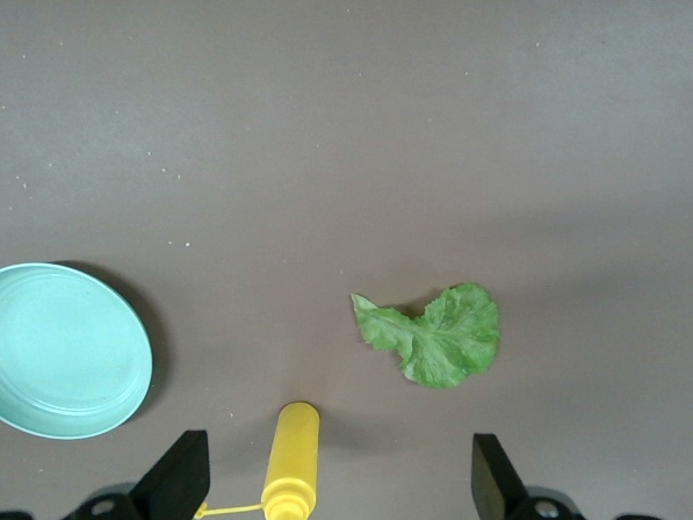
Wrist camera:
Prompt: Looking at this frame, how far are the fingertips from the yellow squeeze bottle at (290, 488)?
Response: 0.263 metres

